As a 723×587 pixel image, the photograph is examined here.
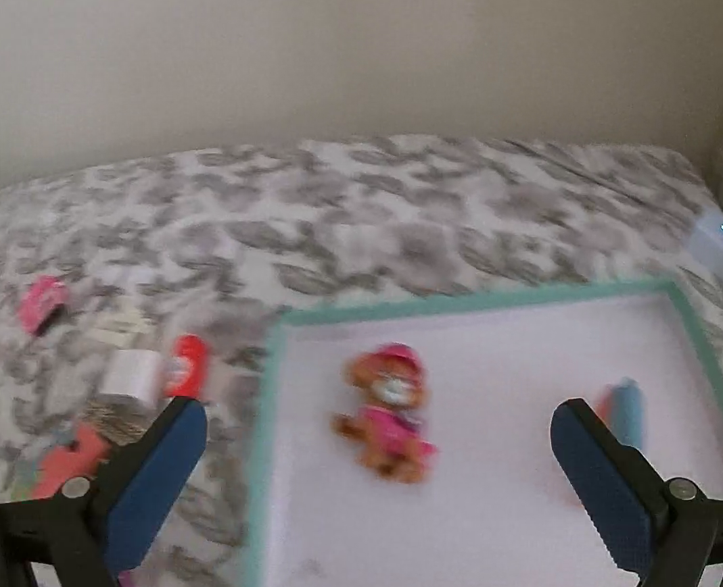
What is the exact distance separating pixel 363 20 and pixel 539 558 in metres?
0.521

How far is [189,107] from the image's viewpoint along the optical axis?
514mm

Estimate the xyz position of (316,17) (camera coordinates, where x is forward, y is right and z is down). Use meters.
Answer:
(0.410, -0.055, -0.323)

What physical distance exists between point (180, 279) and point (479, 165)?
318 millimetres

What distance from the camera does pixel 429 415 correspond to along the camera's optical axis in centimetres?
24.4

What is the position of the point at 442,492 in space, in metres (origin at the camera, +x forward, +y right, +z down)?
(0.211, 0.044, 0.112)

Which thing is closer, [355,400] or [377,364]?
[377,364]

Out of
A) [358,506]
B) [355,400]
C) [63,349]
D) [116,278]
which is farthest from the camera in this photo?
[116,278]

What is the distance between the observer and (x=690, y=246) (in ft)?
0.961

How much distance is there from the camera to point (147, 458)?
7.5cm

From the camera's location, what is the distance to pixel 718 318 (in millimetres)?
247

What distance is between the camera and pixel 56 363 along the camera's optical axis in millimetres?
311

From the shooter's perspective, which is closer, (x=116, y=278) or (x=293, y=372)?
(x=293, y=372)

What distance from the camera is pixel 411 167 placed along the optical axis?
424 millimetres

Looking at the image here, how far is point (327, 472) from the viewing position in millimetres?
228

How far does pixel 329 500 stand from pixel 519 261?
0.735ft

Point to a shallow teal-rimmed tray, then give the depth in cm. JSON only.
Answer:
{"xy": [693, 325], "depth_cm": 22.4}

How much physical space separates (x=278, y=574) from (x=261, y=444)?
7.8cm
